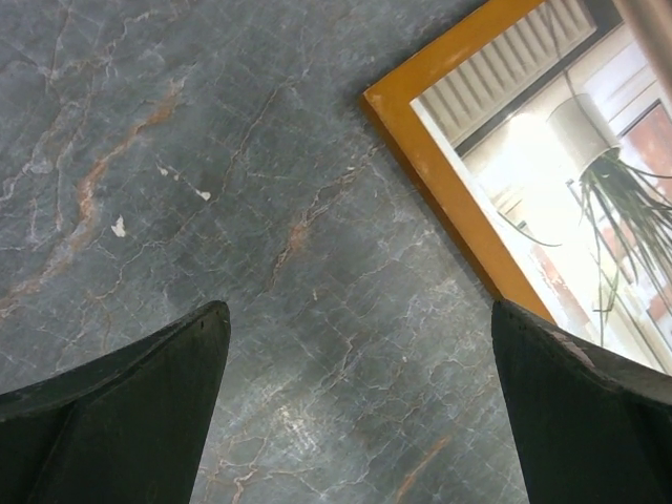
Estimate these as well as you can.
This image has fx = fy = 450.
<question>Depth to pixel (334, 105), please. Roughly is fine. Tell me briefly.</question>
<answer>About 27cm.</answer>
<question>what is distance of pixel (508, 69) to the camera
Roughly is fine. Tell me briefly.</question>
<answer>Estimated at 28cm.</answer>
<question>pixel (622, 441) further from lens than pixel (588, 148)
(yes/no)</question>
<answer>no</answer>
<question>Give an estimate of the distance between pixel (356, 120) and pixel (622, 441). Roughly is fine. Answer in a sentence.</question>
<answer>The distance is about 23cm.</answer>
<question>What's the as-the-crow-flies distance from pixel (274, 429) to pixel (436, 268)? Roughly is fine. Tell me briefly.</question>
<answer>14cm</answer>
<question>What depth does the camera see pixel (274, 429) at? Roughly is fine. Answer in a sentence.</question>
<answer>Its depth is about 28cm.</answer>
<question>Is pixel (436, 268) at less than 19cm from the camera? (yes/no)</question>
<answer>no</answer>
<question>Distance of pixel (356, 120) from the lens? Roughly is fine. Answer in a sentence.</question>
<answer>It's roughly 27cm from the lens.</answer>
